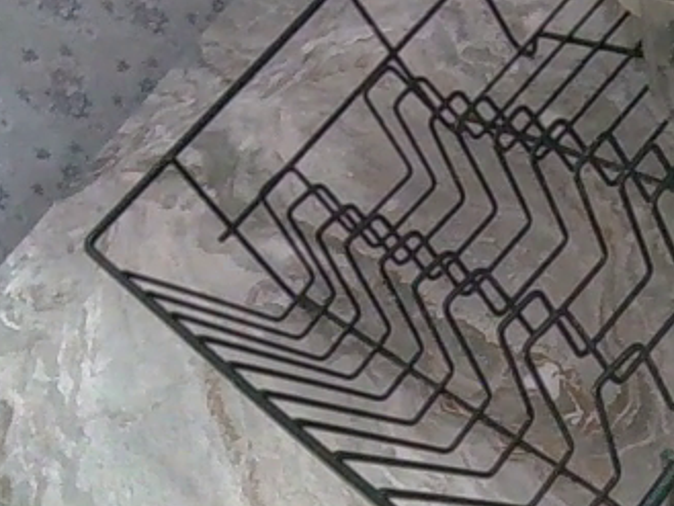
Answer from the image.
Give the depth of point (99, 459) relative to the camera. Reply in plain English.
About 0.515 m.
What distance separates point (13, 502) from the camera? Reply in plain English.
0.534 m.
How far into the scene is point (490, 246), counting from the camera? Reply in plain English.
That's 0.452 m.
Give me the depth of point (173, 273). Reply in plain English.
Its depth is about 0.597 m.
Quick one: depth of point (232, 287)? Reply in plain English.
0.552 m or so.
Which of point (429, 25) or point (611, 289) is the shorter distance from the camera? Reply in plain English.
Point (611, 289), by the look of it.
